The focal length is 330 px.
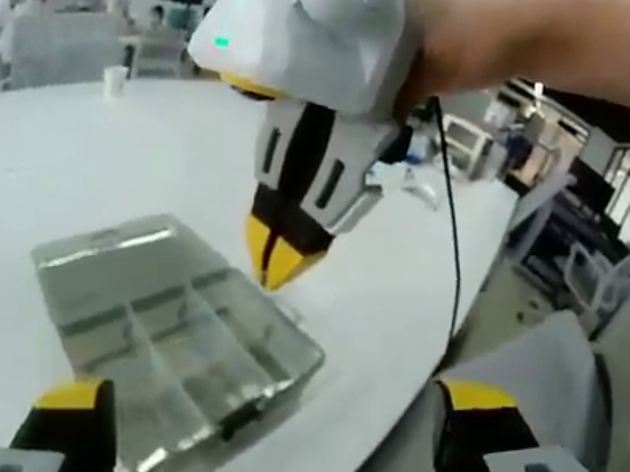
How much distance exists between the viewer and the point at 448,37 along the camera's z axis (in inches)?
4.86

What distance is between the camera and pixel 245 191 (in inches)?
19.76

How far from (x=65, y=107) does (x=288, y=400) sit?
0.813 meters

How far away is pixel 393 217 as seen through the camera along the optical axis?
612 mm

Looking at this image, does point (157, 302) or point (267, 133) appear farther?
point (157, 302)

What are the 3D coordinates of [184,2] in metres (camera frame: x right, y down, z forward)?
(-1.465, -2.905, 3.059)

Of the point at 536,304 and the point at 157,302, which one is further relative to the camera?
the point at 536,304

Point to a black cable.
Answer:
[455,251]

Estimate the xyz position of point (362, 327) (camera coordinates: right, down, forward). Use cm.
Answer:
(5.3, 9.7, 34.4)

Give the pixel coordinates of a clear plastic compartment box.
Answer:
(172, 342)

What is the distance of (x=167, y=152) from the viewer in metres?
0.530

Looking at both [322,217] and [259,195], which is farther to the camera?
[259,195]

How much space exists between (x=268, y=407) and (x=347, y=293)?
19.9cm

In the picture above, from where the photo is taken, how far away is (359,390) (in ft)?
0.902

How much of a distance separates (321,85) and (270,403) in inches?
7.49

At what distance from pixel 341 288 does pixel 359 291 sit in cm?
2.6

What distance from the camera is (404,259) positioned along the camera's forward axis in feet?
1.626

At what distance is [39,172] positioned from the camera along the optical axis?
1.177 ft

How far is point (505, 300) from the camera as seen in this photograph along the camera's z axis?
7.228 feet
